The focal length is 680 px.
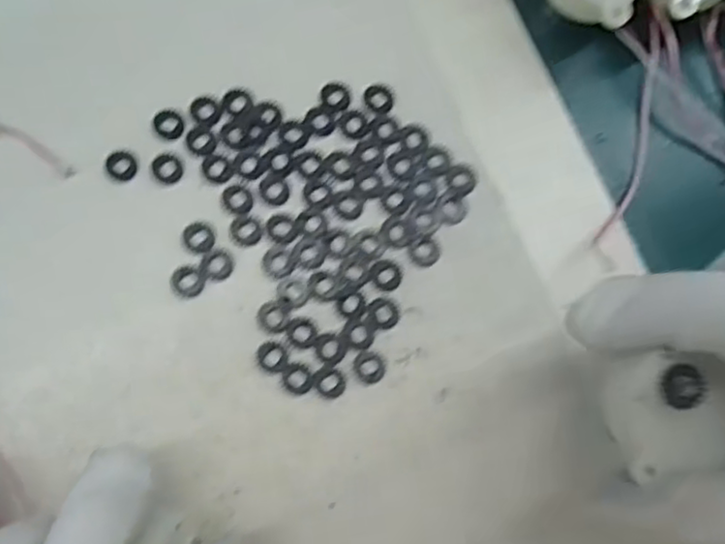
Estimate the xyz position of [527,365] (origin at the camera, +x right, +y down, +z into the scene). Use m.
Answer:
(0.052, 0.030, 0.222)

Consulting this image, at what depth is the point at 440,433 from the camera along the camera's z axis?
21.3 centimetres

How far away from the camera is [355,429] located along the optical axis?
0.691ft

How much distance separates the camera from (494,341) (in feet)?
0.732

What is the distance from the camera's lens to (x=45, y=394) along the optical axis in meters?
0.199

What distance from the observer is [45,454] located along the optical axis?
0.193 metres

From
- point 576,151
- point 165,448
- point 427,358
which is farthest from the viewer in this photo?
point 576,151

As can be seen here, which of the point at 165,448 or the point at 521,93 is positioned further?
the point at 521,93

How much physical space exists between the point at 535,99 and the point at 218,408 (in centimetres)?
15.0

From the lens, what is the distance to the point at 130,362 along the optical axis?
20.3 cm

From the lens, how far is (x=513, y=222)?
0.234 metres

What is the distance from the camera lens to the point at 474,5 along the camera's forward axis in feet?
0.817

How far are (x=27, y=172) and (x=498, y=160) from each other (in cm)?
15.6

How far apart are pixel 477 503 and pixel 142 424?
0.106 m

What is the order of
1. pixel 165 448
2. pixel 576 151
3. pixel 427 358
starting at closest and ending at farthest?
pixel 165 448 → pixel 427 358 → pixel 576 151

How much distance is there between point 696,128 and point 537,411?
0.118 metres

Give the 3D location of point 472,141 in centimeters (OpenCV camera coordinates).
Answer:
(3.6, -4.3, 23.8)

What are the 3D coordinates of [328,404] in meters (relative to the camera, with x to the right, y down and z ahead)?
(-0.011, 0.042, 0.211)

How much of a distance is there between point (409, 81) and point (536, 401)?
114mm

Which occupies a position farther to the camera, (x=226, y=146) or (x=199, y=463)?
(x=226, y=146)

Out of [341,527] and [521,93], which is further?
[521,93]

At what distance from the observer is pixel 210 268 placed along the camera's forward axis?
214 mm

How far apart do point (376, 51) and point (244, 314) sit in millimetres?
100
